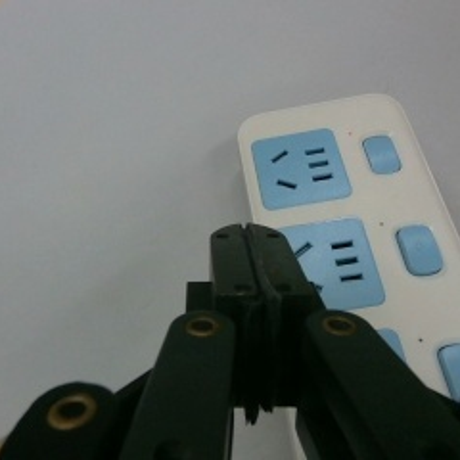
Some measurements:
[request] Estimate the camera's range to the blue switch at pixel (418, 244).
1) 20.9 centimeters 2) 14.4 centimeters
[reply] 2
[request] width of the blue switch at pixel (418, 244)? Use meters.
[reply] 0.012 meters
